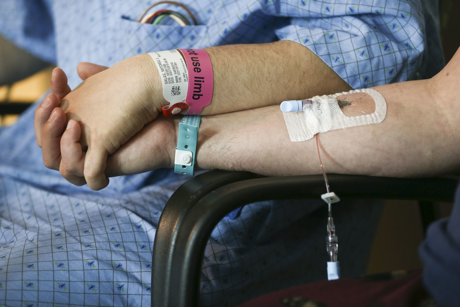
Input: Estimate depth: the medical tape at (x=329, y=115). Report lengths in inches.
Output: around 15.5 inches
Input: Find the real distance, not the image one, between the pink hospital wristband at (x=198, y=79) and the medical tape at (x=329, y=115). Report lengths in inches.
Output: around 5.2 inches
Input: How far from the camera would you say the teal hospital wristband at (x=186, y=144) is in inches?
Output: around 16.5 inches
